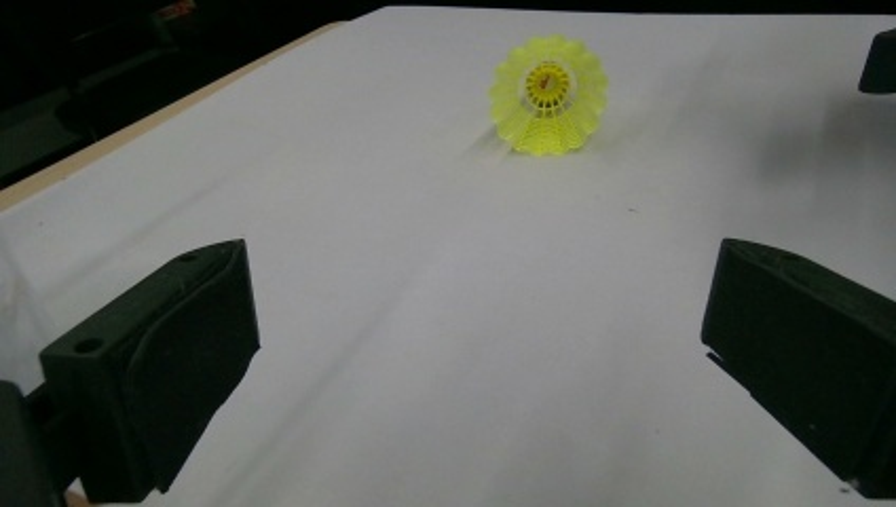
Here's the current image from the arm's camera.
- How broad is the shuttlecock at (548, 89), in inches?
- 2.6 inches
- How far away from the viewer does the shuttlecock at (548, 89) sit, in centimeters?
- 26.1 centimeters
